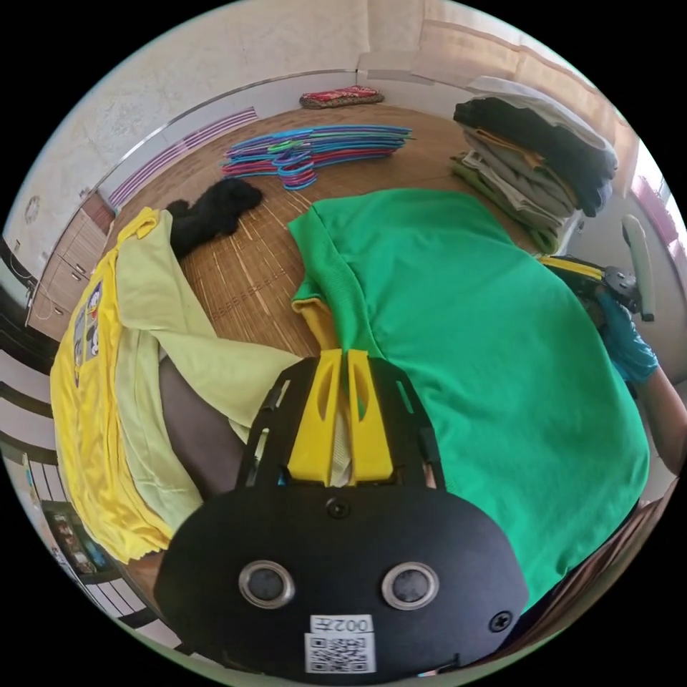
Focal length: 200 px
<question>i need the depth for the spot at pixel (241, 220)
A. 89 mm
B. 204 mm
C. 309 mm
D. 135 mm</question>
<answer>C. 309 mm</answer>
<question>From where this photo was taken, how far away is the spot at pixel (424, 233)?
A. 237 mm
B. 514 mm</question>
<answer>A. 237 mm</answer>
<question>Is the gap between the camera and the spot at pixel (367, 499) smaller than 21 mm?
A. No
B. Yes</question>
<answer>A. No</answer>
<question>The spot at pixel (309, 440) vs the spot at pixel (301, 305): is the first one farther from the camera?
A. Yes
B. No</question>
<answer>B. No</answer>
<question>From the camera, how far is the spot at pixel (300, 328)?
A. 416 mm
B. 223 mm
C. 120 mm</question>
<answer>B. 223 mm</answer>
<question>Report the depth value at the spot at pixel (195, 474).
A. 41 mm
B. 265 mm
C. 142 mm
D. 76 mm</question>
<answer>C. 142 mm</answer>
